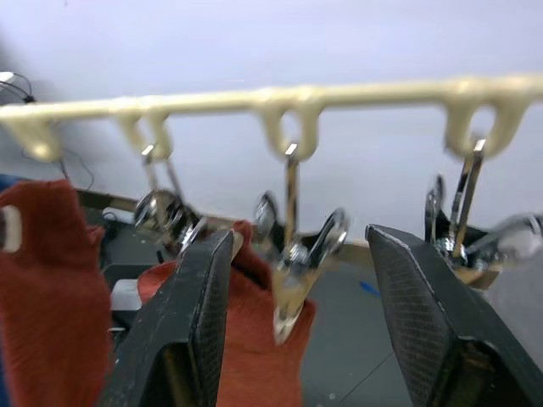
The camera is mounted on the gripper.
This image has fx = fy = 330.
Input: At what distance from the camera does pixel (x=405, y=236) appear in centimetres?
Output: 8.7 cm.
Input: So how far is pixel (x=411, y=348) from pixel (x=405, y=236) in centimetres?
Output: 2.8 cm.
Input: the depth at pixel (x=411, y=348) in centimetres?
Output: 7.2 cm.
Input: What's the distance from my viewpoint to pixel (x=466, y=319) in centimetres?
Output: 6.1 cm.
Input: Can you tell if pixel (x=203, y=370) is more than 9 cm away from the camera? Yes or no?
Output: No.
Input: Less than 3 cm from the camera: is that where pixel (x=420, y=327) is? Yes or no?
Output: No.
Input: Less than 10 cm between the lens and pixel (x=216, y=375)? Yes or no?
Output: Yes.
